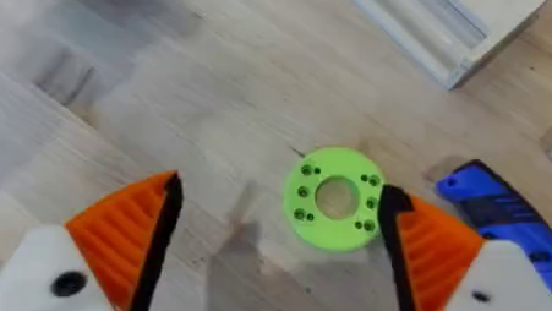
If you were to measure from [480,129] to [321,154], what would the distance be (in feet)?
0.49

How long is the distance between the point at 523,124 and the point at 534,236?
114 millimetres

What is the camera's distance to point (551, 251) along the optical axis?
342 mm

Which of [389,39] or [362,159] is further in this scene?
[389,39]

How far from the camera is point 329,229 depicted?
0.37 m

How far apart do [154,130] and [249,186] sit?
0.10 m

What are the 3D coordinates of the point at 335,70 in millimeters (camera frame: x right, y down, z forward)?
(56, -80, 424)

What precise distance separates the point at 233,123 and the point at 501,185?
0.23m

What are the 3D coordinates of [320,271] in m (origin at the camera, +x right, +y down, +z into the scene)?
(0.037, 0.098, 0.378)

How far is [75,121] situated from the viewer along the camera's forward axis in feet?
1.36

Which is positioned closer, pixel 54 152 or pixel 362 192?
pixel 362 192

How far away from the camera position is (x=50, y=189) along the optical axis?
1.304 ft

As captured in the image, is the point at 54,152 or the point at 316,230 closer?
the point at 316,230

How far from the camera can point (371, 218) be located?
0.37 metres

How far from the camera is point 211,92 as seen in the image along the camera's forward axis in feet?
1.38

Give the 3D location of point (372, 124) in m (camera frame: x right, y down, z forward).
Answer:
(0.088, -0.028, 0.411)

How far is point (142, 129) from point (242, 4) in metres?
0.16

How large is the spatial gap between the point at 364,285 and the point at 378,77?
0.19 m

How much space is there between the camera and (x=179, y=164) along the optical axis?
40.2 centimetres

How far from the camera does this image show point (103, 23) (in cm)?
43.9

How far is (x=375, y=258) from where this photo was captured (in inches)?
14.96
